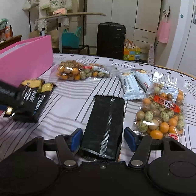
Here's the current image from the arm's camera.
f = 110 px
| camera proximity the striped tablecloth at (68,108) vs the black suitcase at (111,39) | The striped tablecloth. |
| straight-line distance the plain black packet at (105,121) to pixel (20,30) | 1.97 m. |
| 3D distance between pixel (84,74) and the black suitcase at (111,39) | 1.26 m. |
| deeper object, pixel (88,52) vs the plain black packet at (105,121) | Pixel (88,52). |
